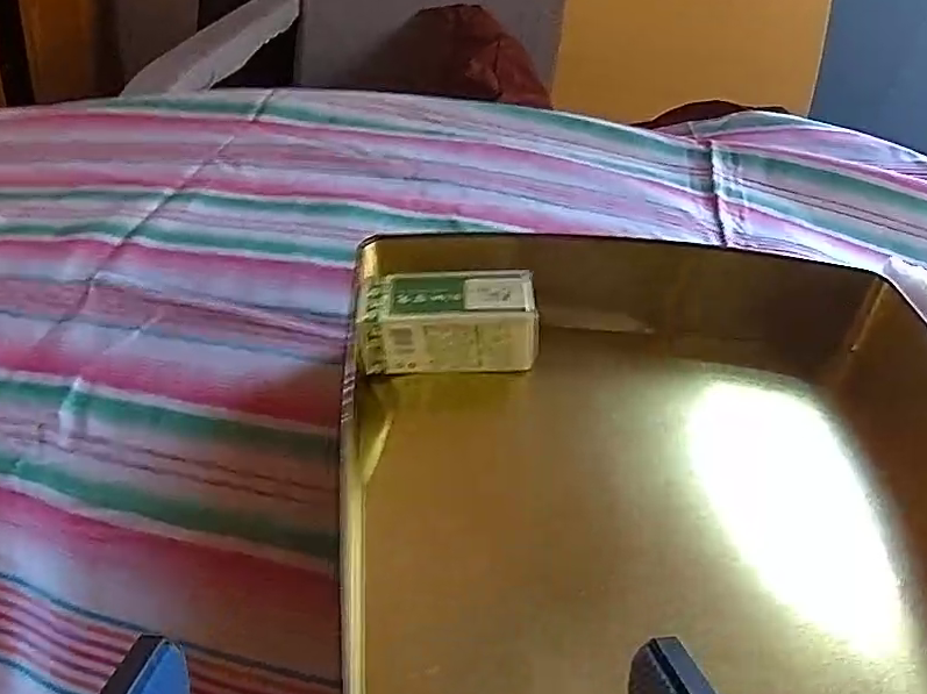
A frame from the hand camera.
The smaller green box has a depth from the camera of 28.5 cm.
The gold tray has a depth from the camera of 29.0 cm.
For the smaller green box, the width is 4.2 cm.
